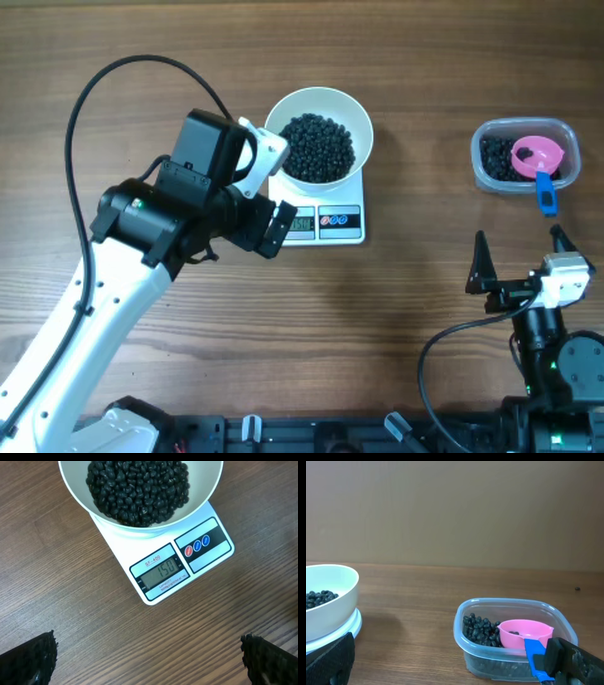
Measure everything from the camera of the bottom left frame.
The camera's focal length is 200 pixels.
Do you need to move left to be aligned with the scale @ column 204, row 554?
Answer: No.
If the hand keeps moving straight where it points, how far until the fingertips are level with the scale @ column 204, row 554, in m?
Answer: ~0.196 meters.
